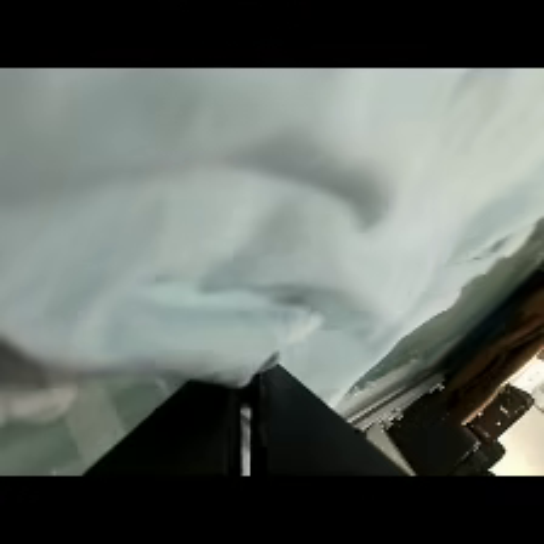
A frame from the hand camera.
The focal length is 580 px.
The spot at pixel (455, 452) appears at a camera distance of 65.2 centimeters.
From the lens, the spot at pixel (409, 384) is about 57.2 centimeters away.
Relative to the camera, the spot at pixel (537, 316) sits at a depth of 62.5 centimeters.
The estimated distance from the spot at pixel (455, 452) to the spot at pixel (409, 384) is 14.1 centimeters.
